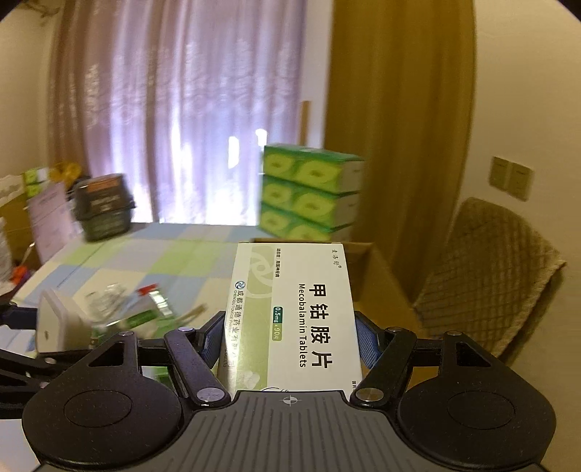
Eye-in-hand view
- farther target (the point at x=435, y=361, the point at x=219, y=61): point at x=219, y=61
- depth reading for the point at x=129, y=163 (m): 1.40
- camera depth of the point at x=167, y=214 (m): 1.61
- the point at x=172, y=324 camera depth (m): 0.41
